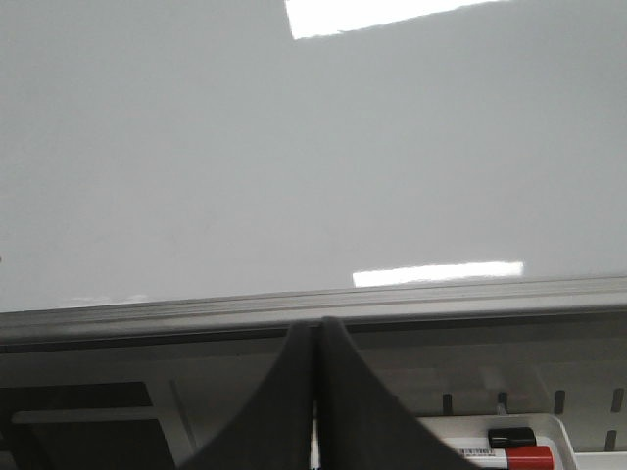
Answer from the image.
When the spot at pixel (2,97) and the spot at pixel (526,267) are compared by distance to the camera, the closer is the spot at pixel (526,267).
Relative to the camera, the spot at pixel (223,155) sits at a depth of 31.1 centimeters.
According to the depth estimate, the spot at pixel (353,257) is 29.5 centimeters from the camera.
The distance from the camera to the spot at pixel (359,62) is 29.8 centimeters.
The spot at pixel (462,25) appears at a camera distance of 28.7 centimeters.
